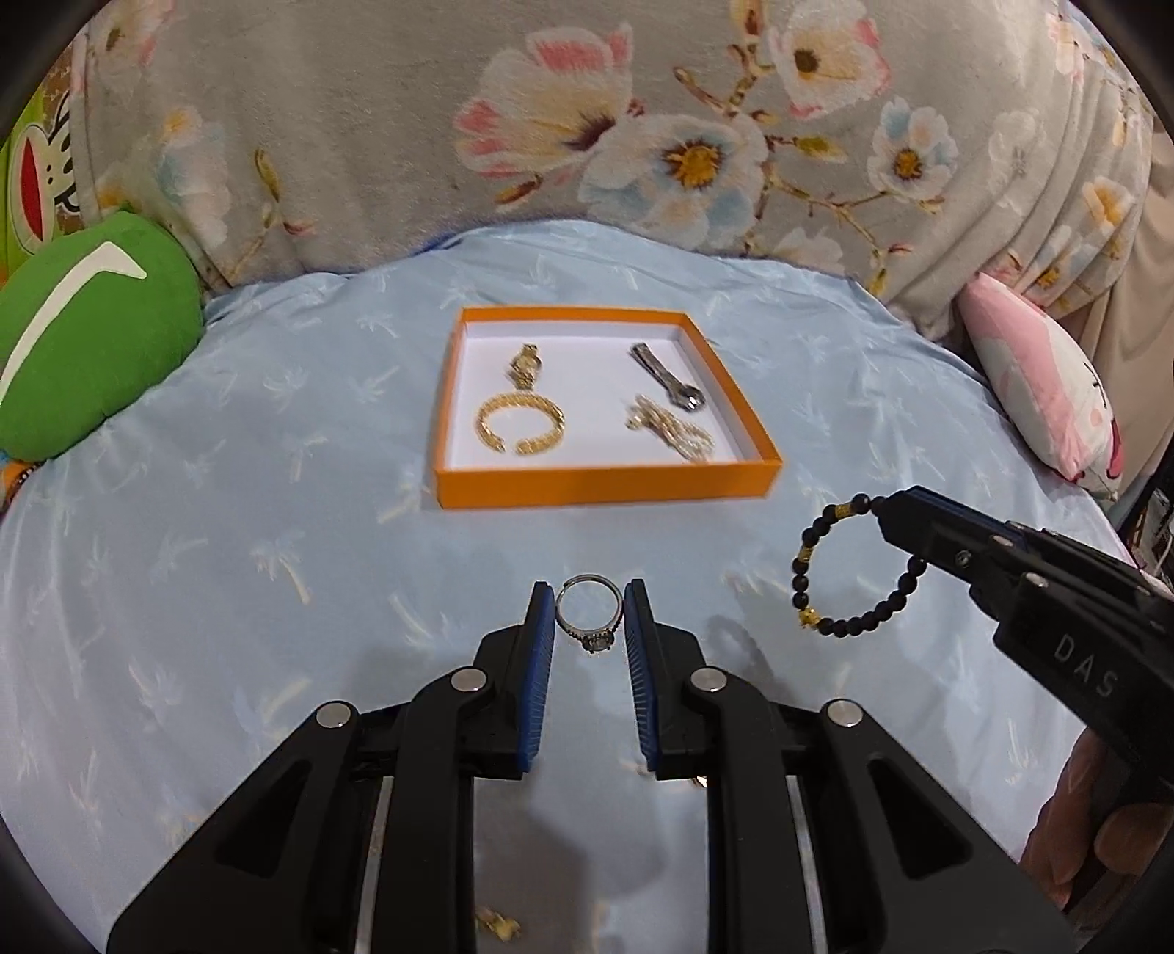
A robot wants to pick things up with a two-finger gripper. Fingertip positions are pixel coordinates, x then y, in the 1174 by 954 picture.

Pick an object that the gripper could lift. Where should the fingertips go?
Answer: [[660, 459], [673, 407]]

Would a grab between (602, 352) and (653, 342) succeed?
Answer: No

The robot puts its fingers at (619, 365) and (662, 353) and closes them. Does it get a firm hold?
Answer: Yes

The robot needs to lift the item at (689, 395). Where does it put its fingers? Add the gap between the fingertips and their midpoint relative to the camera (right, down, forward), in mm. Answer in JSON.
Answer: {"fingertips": [[620, 369], [672, 358]], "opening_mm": 59, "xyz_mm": [52, -97, 379]}

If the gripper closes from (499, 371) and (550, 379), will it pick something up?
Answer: Yes

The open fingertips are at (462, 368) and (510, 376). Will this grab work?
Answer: No

